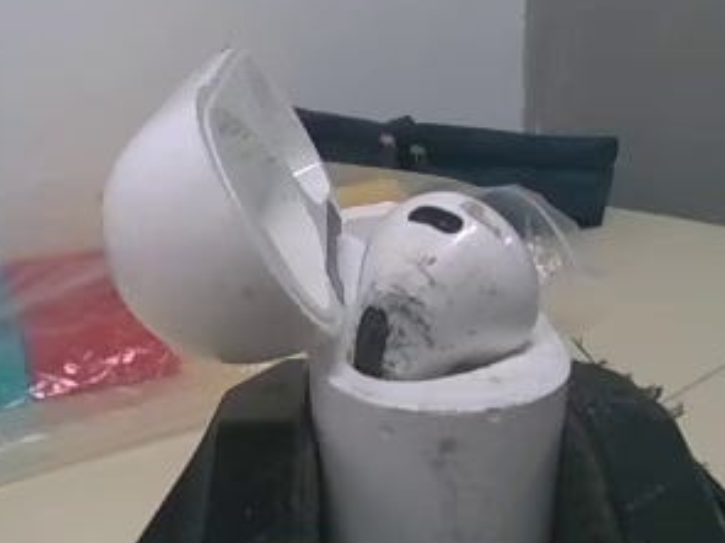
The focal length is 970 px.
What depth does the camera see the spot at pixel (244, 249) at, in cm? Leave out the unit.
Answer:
6.9
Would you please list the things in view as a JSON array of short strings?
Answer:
["open earbud case", "earbud", "dark gripper fingers", "red item in clear plastic", "teal item in clear plastic", "dark pouch-like item", "clear plastic bag", "pale tabletop", "wall"]
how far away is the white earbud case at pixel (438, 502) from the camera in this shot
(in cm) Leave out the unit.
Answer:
7.1
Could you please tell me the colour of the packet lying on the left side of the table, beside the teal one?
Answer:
Red
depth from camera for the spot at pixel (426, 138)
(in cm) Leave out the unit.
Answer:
67.4
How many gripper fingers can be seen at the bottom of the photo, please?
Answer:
There are two gripper fingers in view.
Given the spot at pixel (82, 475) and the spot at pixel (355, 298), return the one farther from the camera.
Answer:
spot at pixel (82, 475)
